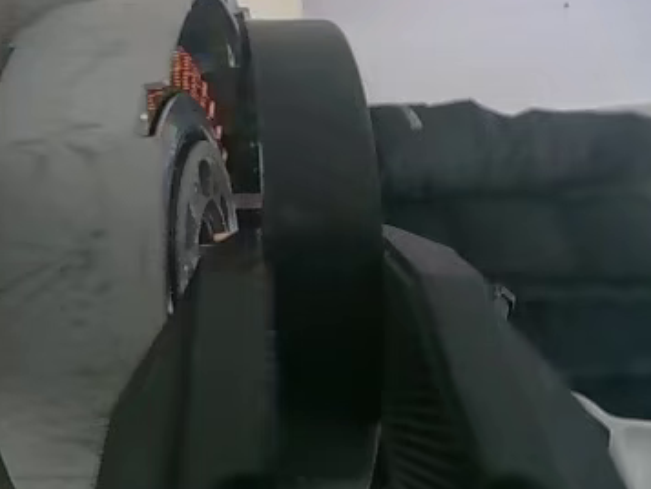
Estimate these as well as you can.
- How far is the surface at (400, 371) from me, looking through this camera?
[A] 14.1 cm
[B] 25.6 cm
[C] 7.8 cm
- C
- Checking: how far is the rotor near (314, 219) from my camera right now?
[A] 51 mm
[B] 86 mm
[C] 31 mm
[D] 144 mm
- B
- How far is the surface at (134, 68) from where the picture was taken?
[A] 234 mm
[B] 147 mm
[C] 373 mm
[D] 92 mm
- D
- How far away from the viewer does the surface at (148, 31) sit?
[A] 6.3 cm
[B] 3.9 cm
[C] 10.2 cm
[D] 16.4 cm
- C
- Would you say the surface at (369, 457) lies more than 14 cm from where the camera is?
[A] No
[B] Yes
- A
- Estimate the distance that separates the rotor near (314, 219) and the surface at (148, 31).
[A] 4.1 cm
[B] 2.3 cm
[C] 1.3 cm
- A
